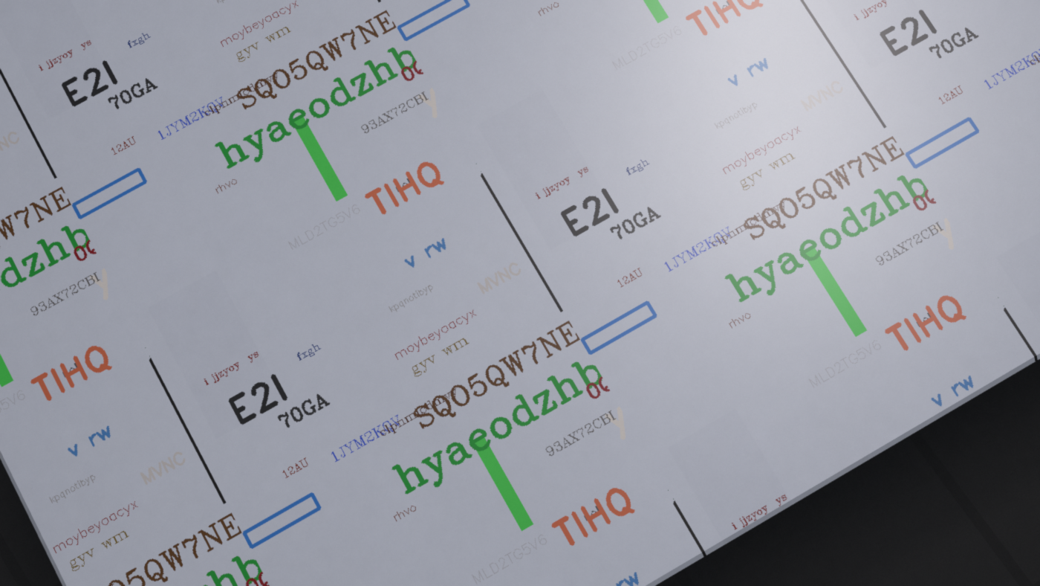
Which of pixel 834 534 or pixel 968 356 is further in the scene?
pixel 834 534

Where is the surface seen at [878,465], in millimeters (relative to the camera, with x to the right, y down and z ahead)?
(74, 36, 281)

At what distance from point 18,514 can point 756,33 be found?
0.179 m

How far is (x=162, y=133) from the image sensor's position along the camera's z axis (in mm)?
237

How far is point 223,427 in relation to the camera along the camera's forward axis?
0.227 meters

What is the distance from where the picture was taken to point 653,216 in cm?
23.2

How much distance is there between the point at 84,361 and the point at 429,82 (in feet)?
0.250

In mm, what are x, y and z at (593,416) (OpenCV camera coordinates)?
(12, 21, 226)

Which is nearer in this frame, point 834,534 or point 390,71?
point 390,71

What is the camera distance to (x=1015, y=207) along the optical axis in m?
0.231

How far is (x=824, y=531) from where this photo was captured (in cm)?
27.8

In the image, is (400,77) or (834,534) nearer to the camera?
(400,77)

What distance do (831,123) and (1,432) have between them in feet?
0.496

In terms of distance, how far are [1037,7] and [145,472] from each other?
6.83 inches

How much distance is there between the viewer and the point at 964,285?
9.00 inches

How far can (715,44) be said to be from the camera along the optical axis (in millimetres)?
238

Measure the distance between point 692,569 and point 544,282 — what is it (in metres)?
0.081

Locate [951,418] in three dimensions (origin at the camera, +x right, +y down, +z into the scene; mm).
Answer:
(90, 26, 282)

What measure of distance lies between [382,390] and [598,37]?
0.238ft

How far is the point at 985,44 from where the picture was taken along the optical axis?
237 mm

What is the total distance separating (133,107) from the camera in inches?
9.39
